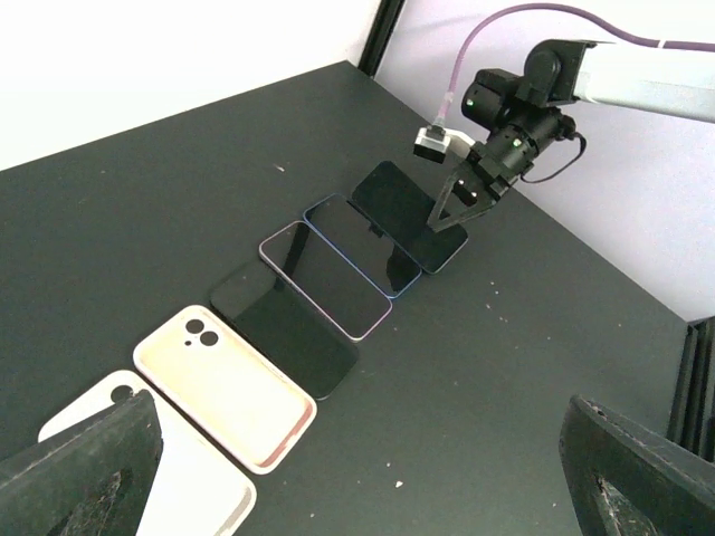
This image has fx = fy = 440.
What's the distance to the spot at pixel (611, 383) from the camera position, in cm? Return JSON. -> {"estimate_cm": 53.2}
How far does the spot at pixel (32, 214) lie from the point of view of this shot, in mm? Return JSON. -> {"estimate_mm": 407}
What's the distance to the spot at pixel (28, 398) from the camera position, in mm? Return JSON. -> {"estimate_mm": 322}
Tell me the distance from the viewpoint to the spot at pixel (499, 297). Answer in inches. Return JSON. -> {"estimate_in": 21.8}
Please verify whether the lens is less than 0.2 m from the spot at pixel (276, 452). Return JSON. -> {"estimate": false}
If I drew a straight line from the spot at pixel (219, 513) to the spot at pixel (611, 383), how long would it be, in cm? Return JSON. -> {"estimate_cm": 46.5}
